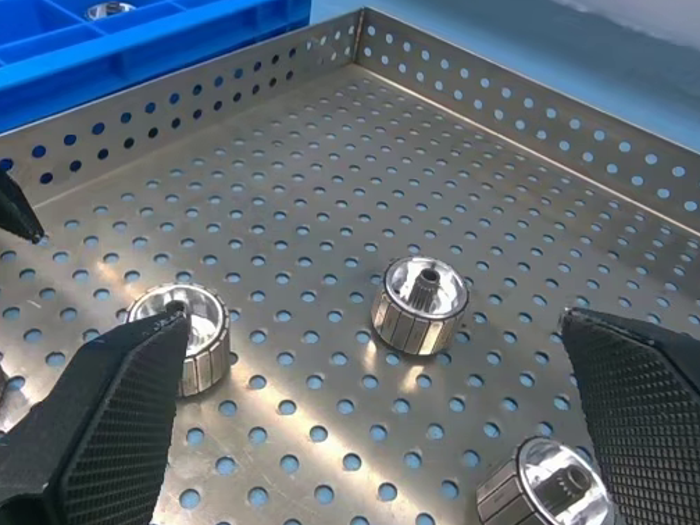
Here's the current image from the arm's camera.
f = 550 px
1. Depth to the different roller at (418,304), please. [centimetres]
Approximately 22 centimetres
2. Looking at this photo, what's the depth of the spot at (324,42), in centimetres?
Approximately 39 centimetres
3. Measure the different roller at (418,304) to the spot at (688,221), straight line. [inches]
Approximately 8 inches
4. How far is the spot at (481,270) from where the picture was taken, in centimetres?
Approximately 28 centimetres
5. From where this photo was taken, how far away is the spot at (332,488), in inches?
Approximately 7 inches
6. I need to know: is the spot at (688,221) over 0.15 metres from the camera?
Yes
